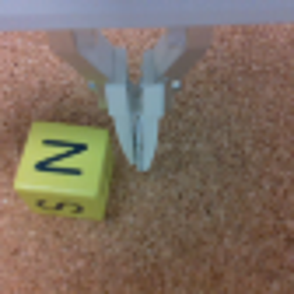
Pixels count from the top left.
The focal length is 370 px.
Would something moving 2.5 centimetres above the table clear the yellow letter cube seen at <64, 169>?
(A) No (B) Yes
A
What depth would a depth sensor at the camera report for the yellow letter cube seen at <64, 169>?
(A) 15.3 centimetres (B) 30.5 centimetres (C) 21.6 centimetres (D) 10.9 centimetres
A
